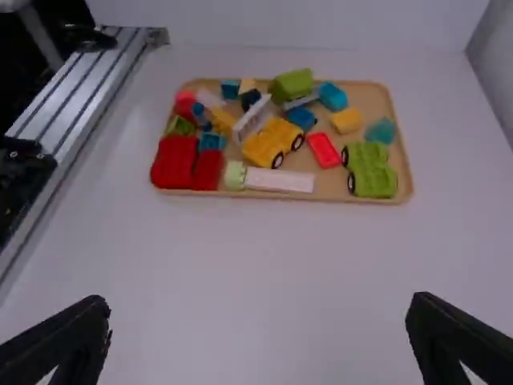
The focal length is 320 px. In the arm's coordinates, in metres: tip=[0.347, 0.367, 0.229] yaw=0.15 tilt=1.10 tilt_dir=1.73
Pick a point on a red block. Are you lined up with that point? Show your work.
Red block: pixel (209, 164)
Spot straight below the gripper: below the image
Error right in the image ≈ -0.075 m
Error up in the image ≈ 0.279 m
Image right, in the arm's axes = (cos(yaw), sin(yaw)) = (cos(0.15), sin(0.15)) = (0.989, 0.149)
Image up, in the arm's axes = (-sin(yaw), cos(yaw)) = (-0.149, 0.989)
Move = error right * image right + error up * image up = -0.075 * (0.989, 0.149) + 0.279 * (-0.149, 0.989) = (-0.116, 0.265) m
Target = tip + move = (0.347, 0.367) + (-0.116, 0.265) = (0.231, 0.632) m
Length of the move = sqrt((-0.116)^2 + 0.265^2) = 0.289 m
Lined up (within 0.02 m)? 0.289 >= 0.02, so no
